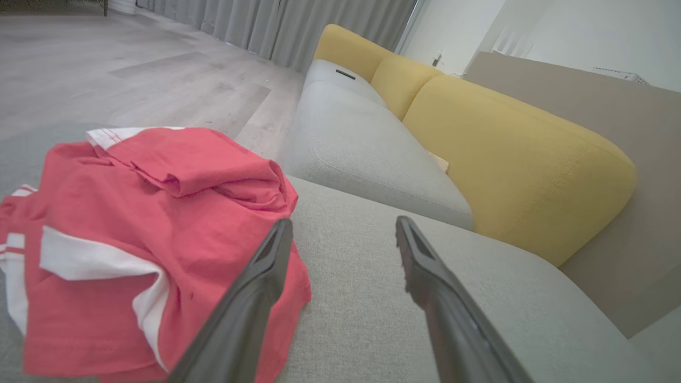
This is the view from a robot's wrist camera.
Q: Checking: how far is the garment at (x=132, y=240) from my camera right now?
A: About 14 centimetres.
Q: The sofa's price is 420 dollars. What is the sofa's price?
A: The sofa's price is 420 dollars.
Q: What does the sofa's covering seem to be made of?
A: It seems to be made of woven fabric.
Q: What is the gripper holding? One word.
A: Nothing
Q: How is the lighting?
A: The scene is lit brightly and fairly evenly, with soft shadows.
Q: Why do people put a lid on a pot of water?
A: A lid traps heat so the water boils faster.
